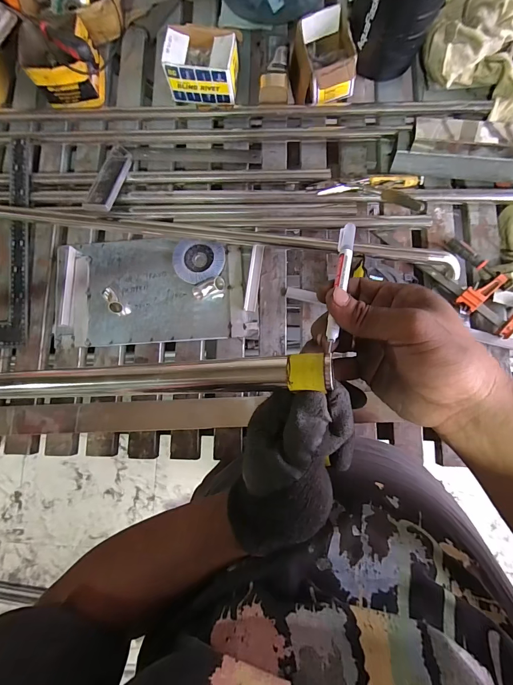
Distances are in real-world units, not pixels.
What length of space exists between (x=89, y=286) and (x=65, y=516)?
1310 millimetres

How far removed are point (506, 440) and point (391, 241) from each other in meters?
0.469

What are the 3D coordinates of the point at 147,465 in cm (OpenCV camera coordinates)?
(-47.2, 53.4, 140.7)

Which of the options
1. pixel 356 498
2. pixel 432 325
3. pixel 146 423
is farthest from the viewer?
pixel 146 423

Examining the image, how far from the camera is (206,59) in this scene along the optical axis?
0.601 m

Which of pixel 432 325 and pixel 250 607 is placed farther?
pixel 250 607

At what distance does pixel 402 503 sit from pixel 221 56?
2.405 feet

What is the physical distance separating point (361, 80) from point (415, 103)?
0.376ft

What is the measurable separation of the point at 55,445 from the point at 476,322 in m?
0.763

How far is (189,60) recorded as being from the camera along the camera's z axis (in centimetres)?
59.5

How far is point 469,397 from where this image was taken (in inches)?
8.57

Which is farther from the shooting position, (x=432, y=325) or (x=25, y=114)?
(x=25, y=114)

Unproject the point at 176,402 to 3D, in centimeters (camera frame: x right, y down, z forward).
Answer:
(-14.5, 10.8, 58.8)

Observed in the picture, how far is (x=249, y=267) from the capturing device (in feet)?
1.938

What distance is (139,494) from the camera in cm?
140.0

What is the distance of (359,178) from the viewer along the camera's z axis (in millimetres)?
590

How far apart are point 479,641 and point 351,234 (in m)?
0.321

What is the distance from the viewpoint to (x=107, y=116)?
661 millimetres

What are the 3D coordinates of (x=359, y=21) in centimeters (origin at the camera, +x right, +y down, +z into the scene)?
(17.2, -53.4, 54.1)

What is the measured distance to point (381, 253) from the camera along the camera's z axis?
1.817 ft

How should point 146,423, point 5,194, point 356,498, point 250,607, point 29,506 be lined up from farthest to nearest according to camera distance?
point 29,506 > point 5,194 > point 146,423 > point 356,498 > point 250,607

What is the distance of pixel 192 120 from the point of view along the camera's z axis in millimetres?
649

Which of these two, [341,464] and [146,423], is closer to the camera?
[341,464]
